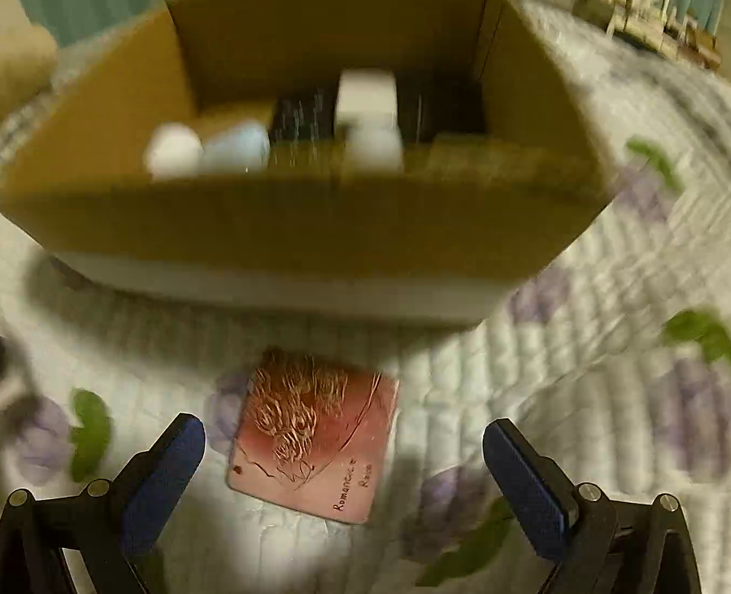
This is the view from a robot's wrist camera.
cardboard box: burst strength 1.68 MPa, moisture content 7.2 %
How far would I have to move to get from the pink rose-patterned flat case at 313,440 to the surface at 191,573 in a straight line, in centimetres? Answer in a sentence.
Answer:
As the crow flies, the pink rose-patterned flat case at 313,440 to the surface at 191,573 is 9.5 cm.
Tell me the distance from the viewpoint to the pink rose-patterned flat case at 313,440. (in centimetres) Answer in a sentence.
Answer:
The pink rose-patterned flat case at 313,440 is at a depth of 13.7 cm.
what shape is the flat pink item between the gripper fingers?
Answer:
It's roughly square with slightly rounded corners.
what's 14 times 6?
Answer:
14 times 6 is 84.
Please tell me the depth of the box at 292,217 as seen from the camera. (in centimetres) Answer in a sentence.
Answer:
Measured from the camera, the box at 292,217 is 7.5 cm away.
What depth would a depth sensor at the camera report for the surface at 269,182, in centimetres? Answer in a sentence.
Answer:
The range from the camera to the surface at 269,182 is 6.3 cm.
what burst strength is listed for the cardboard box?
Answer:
1.68 MPa
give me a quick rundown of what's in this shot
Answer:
A gripper's two fingers are either side of a flat pink item with a rose design, lying on a floral quilted cover in front of an open cardboard box with a few items in it.
